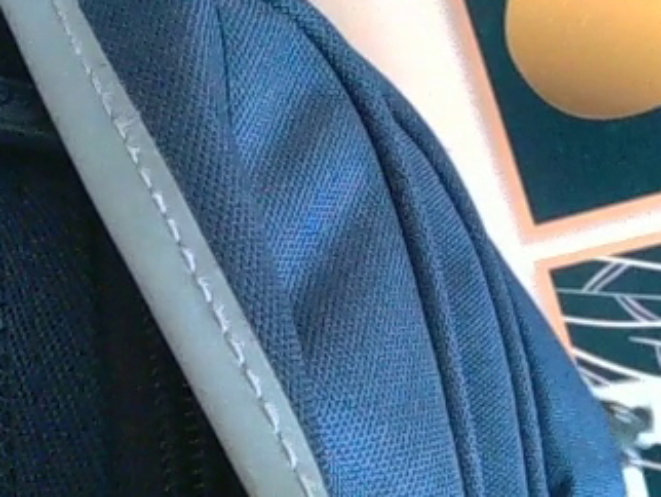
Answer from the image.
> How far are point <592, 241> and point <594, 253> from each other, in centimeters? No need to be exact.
1
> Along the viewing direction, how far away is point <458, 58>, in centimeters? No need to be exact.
73
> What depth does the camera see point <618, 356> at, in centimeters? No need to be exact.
73
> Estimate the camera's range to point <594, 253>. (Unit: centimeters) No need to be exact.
72
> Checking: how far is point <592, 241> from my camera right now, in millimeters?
718
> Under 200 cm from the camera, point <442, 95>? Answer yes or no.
yes
